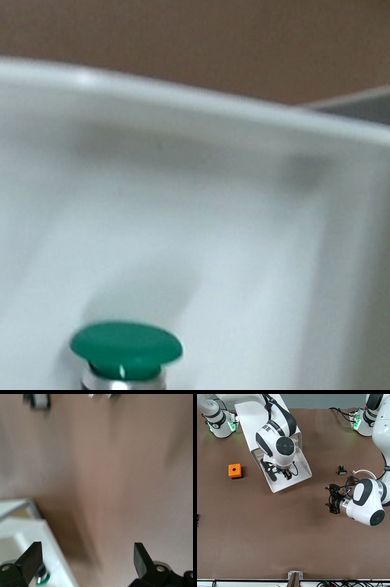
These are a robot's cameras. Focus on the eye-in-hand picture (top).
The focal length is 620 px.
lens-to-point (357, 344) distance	23.5 centimeters
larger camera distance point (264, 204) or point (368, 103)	point (264, 204)
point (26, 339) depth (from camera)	23.0 centimeters
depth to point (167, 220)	25.1 centimeters
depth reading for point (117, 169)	24.3 centimeters
